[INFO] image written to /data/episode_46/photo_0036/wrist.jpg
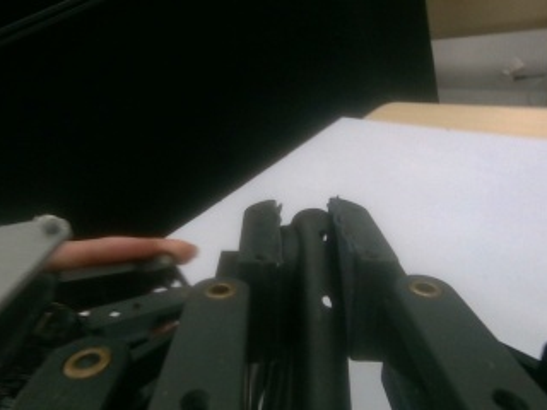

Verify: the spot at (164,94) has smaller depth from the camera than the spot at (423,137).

No.

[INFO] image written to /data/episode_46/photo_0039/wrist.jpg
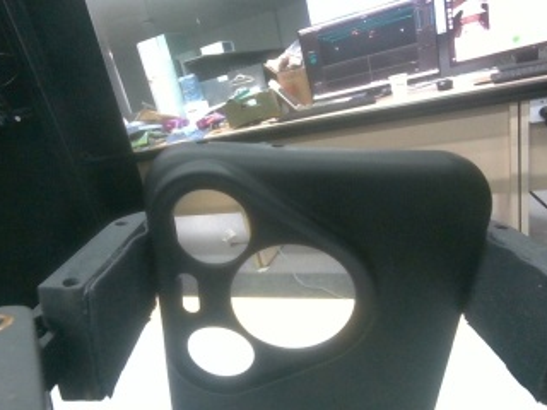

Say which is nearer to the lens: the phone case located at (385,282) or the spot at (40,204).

The phone case located at (385,282).

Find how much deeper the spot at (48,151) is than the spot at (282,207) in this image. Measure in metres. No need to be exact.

1.33 m.

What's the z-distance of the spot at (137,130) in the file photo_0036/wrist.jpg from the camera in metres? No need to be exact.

0.88 m.

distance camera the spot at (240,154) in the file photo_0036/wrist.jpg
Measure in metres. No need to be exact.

1.06 m.

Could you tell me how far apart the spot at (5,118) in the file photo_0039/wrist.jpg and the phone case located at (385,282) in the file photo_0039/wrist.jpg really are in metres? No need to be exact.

1.52 m.

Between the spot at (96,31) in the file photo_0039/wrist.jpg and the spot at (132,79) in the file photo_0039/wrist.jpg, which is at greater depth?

The spot at (132,79) in the file photo_0039/wrist.jpg.

